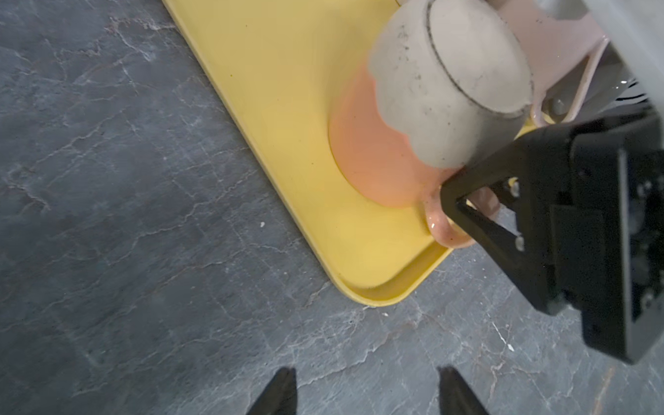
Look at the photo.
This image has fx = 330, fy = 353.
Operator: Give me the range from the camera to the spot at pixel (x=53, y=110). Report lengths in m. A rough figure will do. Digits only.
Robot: 0.17
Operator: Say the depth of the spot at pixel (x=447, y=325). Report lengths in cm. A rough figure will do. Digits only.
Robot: 21
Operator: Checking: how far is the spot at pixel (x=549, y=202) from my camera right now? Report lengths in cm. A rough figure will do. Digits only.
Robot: 10
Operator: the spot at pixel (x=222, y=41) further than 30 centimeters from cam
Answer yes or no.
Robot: No.
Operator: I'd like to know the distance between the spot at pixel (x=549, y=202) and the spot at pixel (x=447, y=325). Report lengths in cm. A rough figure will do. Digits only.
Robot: 13
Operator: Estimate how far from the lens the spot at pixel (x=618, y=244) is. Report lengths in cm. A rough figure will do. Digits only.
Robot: 8
